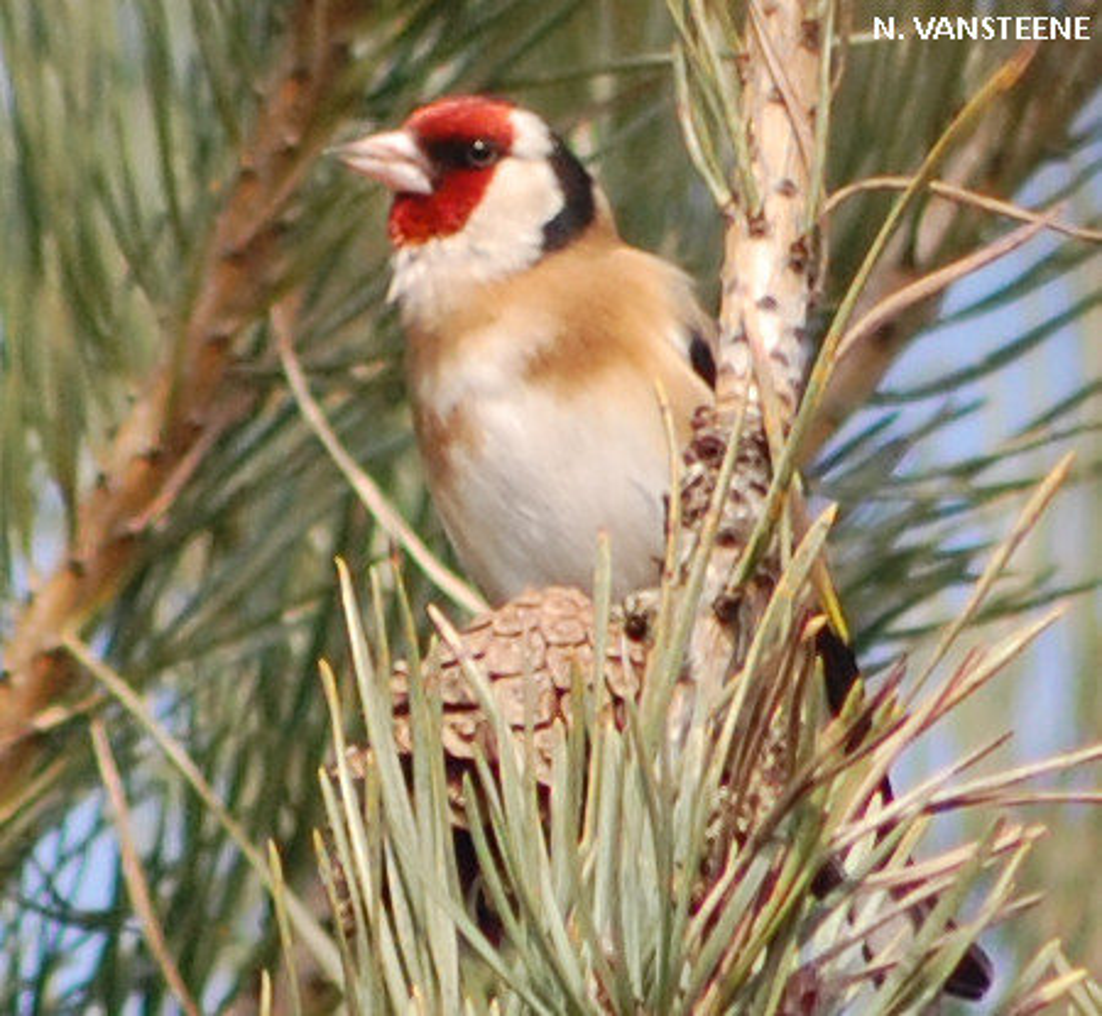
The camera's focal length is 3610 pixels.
**Question:** How long is the bird at (544, 361) (inches)? Round it. Answer in a sentence.
**Answer:** Physically, the bird at (544, 361) is about 4 inches in length.

